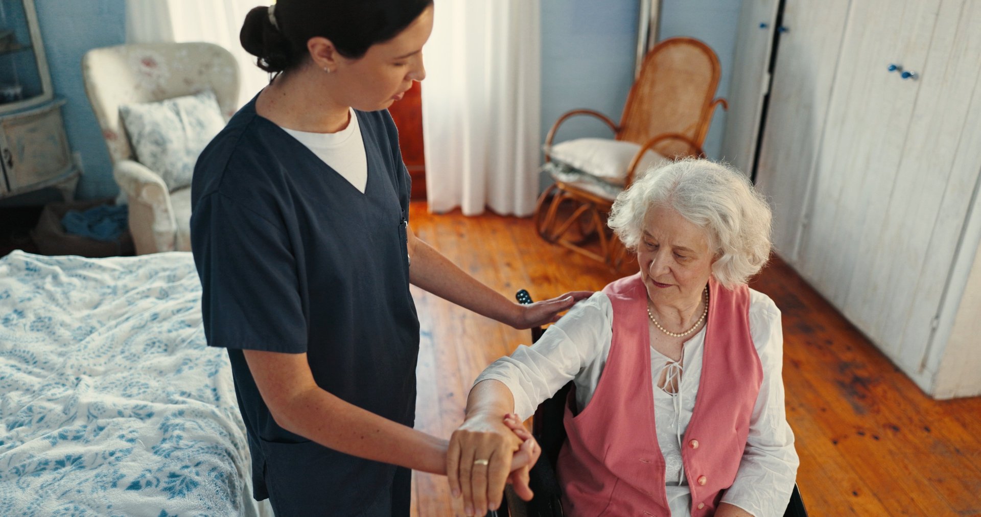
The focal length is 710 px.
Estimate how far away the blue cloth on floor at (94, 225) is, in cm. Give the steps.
Endpoints: (60, 221), (127, 221)
Actual size ~ 34.2 cm
Size in pixels = 127 - 60 = 67 px
Distance = focal length * actual size / size in pixels = 710 * 34.2 / 67 = 362.4 cm
